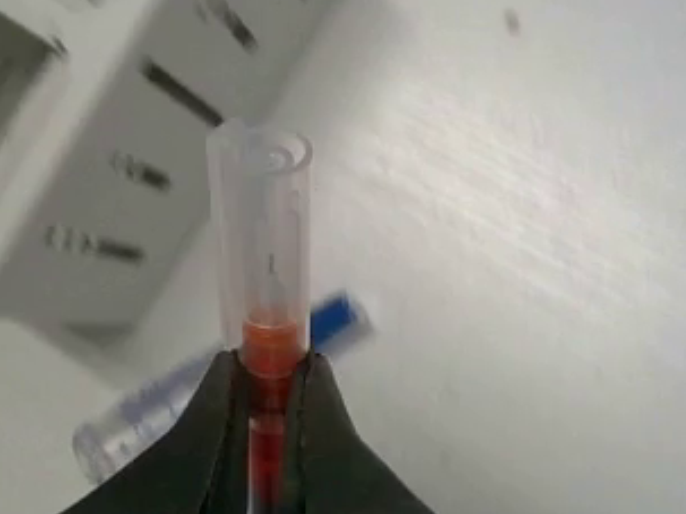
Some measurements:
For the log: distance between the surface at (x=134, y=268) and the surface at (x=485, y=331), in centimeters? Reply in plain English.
distance from the surface at (x=134, y=268) to the surface at (x=485, y=331) is roughly 14.4 cm
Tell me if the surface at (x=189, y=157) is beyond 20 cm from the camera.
yes
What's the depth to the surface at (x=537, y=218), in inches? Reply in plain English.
Looking through the camera, the surface at (x=537, y=218) is about 14.2 in away.
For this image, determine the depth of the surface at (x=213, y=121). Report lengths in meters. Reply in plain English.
The surface at (x=213, y=121) sits 0.344 m from the camera.
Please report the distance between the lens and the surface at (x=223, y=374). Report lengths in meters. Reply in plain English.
Seen from the camera, the surface at (x=223, y=374) lies at a depth of 0.130 m.
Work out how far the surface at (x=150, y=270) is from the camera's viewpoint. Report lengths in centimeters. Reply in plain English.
The camera sees the surface at (x=150, y=270) at a depth of 36.9 cm.
